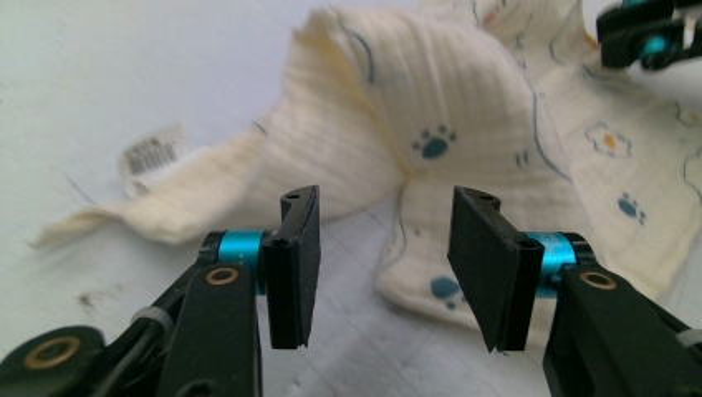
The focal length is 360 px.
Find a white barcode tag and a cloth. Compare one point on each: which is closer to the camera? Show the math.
White barcode tag: at (149, 159), depth ≈ 15.0 cm
Cloth: at (578, 139), depth ≈ 21.0 cm
Compare the depths: 15.0 < 21.0
Closer to the camera: white barcode tag
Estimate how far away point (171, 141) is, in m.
0.158
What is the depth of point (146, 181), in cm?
14.4
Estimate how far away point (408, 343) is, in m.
0.125
